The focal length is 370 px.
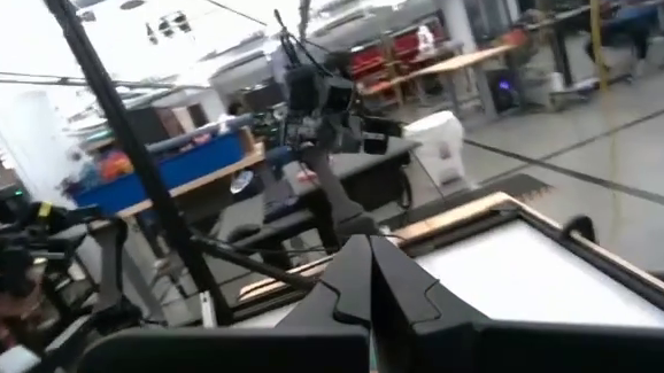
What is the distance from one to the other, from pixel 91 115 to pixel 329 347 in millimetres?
4788

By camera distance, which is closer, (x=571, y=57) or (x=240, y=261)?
(x=240, y=261)

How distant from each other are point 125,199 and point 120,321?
2126 mm

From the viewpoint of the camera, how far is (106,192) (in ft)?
8.89

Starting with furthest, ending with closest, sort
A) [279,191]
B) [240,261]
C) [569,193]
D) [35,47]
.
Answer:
[35,47] > [569,193] > [279,191] > [240,261]

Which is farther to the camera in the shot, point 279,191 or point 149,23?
point 149,23

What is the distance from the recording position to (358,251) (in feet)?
0.30

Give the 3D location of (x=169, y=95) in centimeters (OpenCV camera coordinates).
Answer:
(-206.9, -115.3, 466.2)

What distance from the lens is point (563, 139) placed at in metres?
3.78

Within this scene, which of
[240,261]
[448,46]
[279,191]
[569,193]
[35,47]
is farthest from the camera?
[448,46]

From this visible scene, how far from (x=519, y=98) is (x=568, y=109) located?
0.76 metres

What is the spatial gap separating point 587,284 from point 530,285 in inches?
3.41

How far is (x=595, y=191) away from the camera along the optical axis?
2.81 meters

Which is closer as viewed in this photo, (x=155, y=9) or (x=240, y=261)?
(x=240, y=261)

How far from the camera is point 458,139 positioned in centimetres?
376.7

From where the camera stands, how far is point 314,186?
135.9 centimetres

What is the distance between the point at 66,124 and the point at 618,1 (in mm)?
6550

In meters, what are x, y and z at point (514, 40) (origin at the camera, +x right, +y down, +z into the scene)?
(2.485, -1.995, 5.096)

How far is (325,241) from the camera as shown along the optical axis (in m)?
1.31

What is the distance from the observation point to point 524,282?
0.68 meters

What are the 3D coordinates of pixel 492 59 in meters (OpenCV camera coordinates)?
(2.215, -1.766, 5.164)

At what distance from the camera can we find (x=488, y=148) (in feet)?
14.17

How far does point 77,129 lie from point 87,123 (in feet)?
0.39
